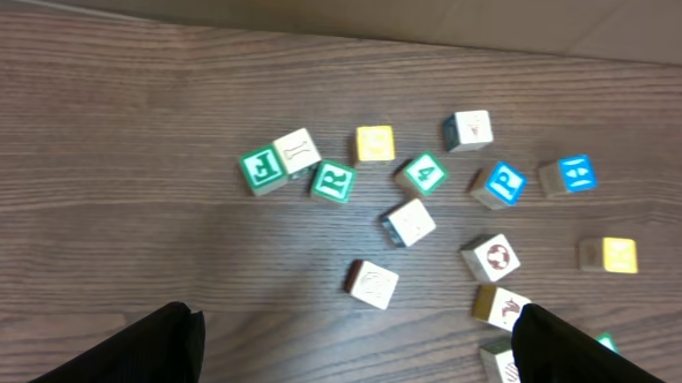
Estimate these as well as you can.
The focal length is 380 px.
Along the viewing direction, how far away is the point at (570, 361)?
6.7cm

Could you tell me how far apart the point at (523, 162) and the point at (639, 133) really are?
14.0cm

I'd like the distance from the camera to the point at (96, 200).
30.5cm

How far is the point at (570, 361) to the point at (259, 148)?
26.4cm

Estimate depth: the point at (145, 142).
31.8cm

